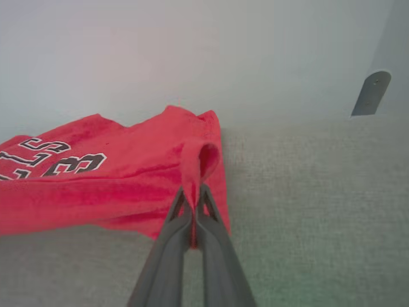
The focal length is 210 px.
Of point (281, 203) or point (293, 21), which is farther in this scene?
point (293, 21)

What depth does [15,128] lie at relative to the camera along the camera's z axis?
22.08 inches

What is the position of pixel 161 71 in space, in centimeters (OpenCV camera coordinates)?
(-8.1, -15.3, 38.8)

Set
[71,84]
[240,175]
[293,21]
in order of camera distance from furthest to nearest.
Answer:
[71,84] → [293,21] → [240,175]

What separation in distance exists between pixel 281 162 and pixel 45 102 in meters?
0.55

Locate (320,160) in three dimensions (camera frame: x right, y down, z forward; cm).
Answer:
(10.5, 0.7, 19.5)

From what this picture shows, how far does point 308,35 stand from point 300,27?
0.057 ft

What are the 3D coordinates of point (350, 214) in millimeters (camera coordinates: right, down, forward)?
(109, 46, 160)

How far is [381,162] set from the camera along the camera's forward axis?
0.18 m

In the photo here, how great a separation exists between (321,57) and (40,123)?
67.1 centimetres

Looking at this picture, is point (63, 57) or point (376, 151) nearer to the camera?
point (376, 151)

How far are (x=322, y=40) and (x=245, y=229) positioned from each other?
319 mm

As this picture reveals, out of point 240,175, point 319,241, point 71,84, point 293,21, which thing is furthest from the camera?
point 71,84

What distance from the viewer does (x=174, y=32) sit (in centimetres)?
32.8

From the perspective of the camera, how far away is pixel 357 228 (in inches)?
5.99

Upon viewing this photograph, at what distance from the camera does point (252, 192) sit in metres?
0.18

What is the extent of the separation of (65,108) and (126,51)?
242 mm

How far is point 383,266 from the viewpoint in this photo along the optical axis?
0.14 meters

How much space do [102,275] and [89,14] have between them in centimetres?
36.7

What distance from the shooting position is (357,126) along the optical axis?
0.709 feet

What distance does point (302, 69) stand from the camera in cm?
36.6

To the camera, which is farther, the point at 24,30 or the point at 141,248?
the point at 24,30

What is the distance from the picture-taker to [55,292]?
0.503 ft
